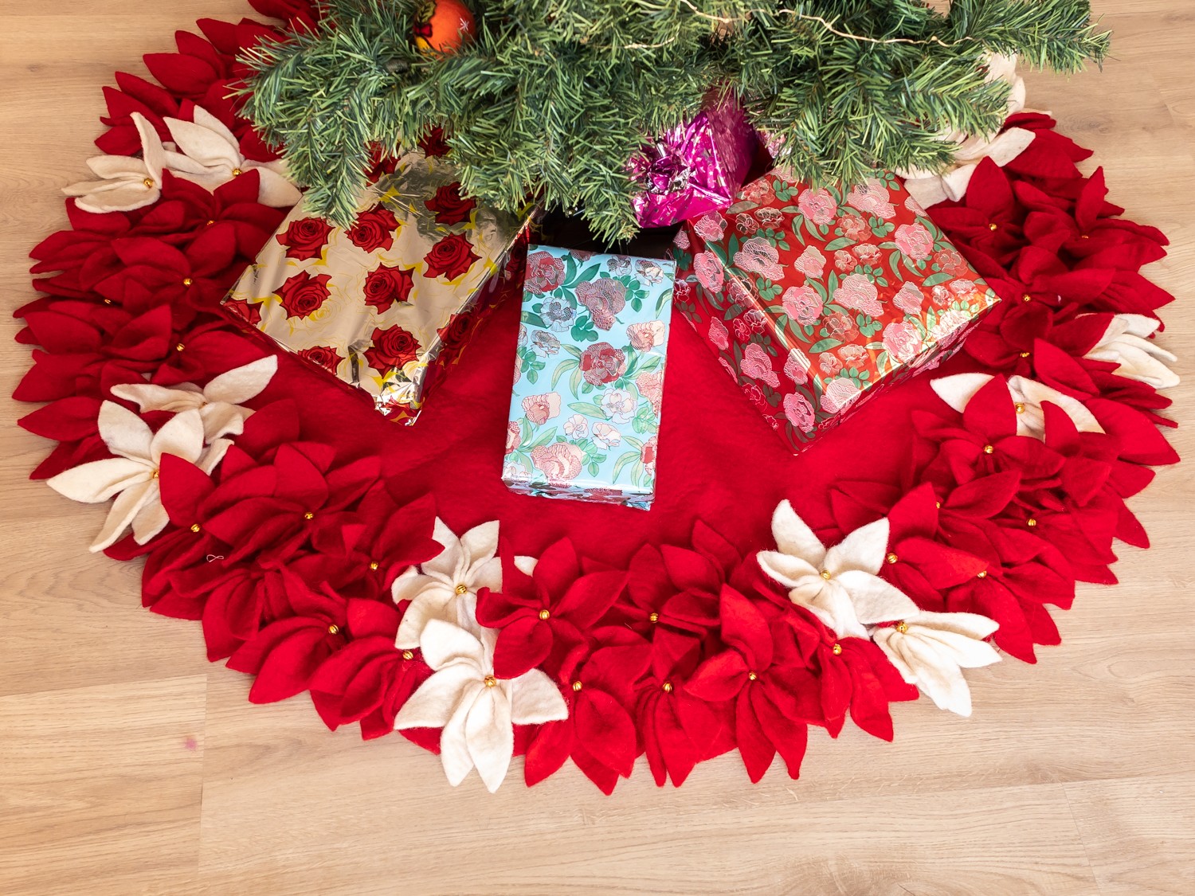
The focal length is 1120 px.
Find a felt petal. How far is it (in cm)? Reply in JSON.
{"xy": [490, 736], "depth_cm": 90.5}
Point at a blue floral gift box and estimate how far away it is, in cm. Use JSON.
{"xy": [588, 377], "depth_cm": 94.3}
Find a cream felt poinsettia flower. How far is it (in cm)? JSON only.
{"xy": [136, 471], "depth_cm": 96.3}
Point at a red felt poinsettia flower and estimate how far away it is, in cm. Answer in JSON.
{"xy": [759, 683], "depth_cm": 91.8}
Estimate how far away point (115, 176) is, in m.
1.07
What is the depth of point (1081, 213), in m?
1.08
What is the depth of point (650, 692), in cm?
91.9
